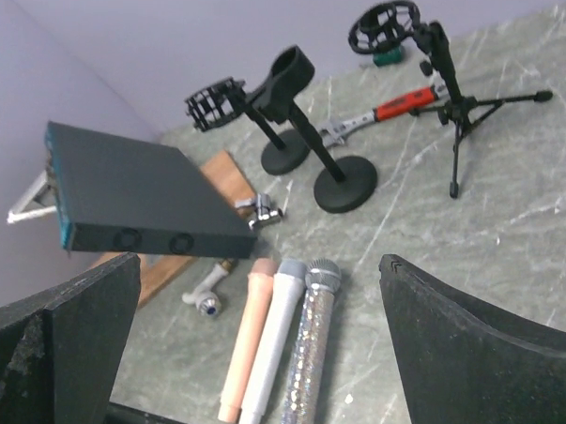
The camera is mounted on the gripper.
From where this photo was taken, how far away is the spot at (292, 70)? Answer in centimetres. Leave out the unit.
51.4

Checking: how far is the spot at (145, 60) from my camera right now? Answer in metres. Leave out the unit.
0.966

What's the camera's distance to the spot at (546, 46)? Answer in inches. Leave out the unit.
24.3

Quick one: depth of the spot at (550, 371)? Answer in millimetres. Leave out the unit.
57

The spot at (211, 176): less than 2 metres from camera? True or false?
True

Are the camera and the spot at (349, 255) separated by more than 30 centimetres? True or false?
True

